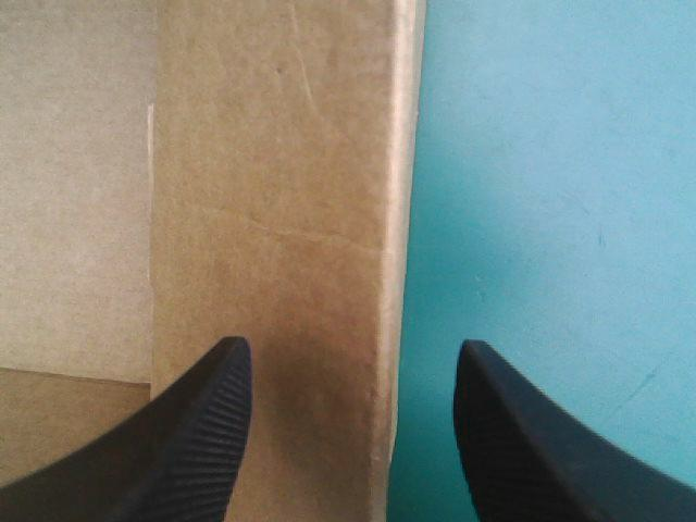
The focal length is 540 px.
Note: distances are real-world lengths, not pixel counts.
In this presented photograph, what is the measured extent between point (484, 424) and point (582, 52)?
0.145 meters

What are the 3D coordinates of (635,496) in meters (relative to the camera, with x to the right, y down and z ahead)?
(0.035, 0.031, 0.065)

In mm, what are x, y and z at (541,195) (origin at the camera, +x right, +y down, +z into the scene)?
(71, -15, 198)

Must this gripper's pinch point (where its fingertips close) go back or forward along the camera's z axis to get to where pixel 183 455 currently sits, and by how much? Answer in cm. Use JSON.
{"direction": "back", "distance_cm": 4.4}

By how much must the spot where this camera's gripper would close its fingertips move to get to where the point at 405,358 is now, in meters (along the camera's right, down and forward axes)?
(0.022, 0.017, 0.091)

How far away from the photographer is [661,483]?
0.069 m

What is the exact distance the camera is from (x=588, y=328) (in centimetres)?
20.0

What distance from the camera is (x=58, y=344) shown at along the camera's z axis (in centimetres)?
23.4

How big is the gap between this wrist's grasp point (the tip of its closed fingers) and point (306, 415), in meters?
0.016

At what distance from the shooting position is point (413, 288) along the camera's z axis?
0.210m

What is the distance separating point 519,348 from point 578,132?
8.3 cm

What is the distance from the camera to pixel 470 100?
19.8 cm

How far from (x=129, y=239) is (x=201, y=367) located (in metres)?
0.139

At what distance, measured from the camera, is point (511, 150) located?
0.197 meters

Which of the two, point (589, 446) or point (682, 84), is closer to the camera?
point (589, 446)

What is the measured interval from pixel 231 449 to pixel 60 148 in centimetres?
16.9

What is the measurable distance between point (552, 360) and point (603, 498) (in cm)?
14.8

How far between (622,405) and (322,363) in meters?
0.138

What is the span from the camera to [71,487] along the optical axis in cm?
6.5

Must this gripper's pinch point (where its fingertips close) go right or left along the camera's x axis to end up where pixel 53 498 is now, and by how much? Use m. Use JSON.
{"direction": "left", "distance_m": 0.035}

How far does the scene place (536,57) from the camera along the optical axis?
0.630 ft

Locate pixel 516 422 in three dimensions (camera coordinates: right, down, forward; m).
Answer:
(0.027, 0.029, 0.085)

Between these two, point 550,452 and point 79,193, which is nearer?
point 550,452

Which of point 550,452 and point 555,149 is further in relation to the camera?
point 555,149

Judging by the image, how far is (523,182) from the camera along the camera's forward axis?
0.650 feet
